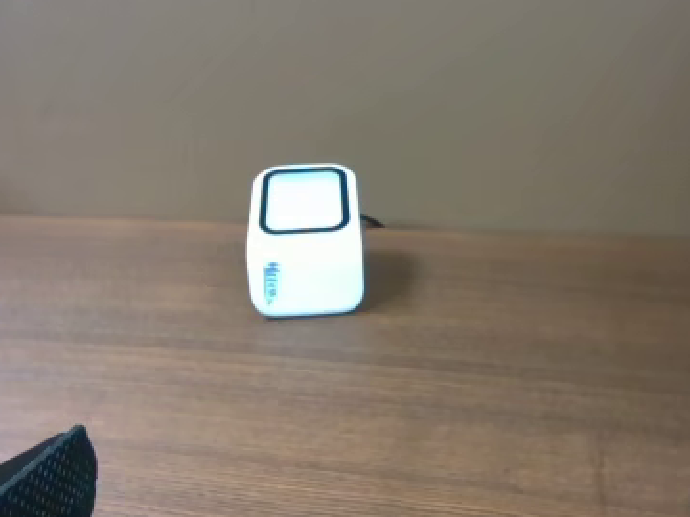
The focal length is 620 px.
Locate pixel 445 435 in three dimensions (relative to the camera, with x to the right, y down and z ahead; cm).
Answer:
(6.0, 10.5, 36.9)

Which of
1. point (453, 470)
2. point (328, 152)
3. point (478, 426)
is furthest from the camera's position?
point (328, 152)

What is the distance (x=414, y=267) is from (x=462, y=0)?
0.785ft

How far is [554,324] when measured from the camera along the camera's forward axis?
18.29 inches

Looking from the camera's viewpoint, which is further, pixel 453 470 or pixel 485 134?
pixel 485 134

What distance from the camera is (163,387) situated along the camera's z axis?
1.415 ft

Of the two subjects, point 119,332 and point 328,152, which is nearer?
point 119,332

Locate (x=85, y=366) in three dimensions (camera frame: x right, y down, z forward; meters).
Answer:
(-0.183, 0.077, 0.458)

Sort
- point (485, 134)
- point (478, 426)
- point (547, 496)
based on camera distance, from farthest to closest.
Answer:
point (485, 134)
point (478, 426)
point (547, 496)

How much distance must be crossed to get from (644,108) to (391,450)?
1.284 feet

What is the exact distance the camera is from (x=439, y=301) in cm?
50.8

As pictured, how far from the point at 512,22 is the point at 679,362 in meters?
0.32

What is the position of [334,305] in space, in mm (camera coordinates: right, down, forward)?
(-7, 37, 492)

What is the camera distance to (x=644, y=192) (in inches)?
22.69

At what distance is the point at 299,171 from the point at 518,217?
0.23 metres

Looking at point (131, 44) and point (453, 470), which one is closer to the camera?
point (453, 470)

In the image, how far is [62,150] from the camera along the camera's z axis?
2.265 ft

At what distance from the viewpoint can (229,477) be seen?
1.161ft

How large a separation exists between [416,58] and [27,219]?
0.47 m

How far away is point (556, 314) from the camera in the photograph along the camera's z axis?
478mm

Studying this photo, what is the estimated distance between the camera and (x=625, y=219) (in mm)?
593

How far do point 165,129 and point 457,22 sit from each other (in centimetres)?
31.5

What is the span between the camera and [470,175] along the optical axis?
0.61 metres
